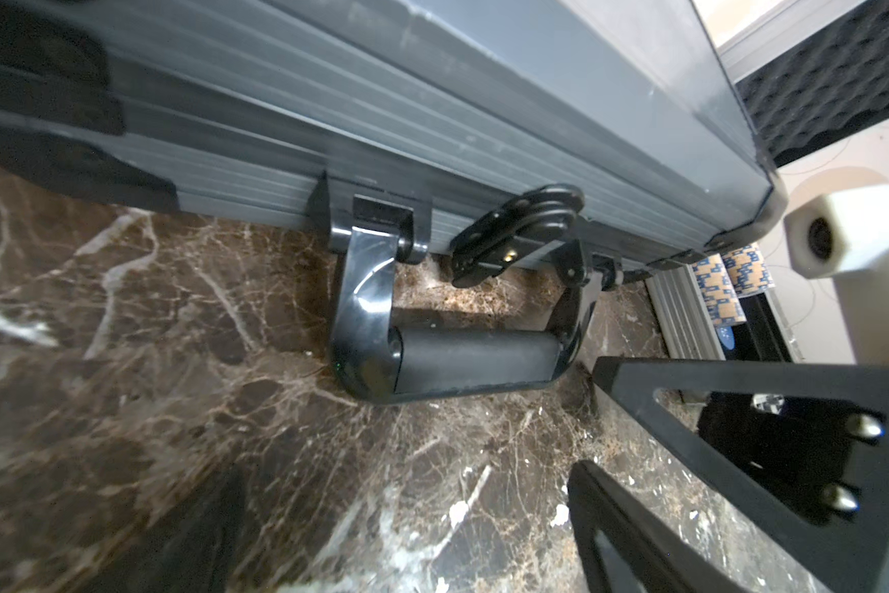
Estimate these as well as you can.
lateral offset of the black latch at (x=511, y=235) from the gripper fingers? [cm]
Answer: right 4.0 cm
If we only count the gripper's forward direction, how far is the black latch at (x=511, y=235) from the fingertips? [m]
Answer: 0.059 m
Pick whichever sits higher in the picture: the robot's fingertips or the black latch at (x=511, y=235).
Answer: the black latch at (x=511, y=235)
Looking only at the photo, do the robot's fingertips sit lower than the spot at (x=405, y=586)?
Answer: no
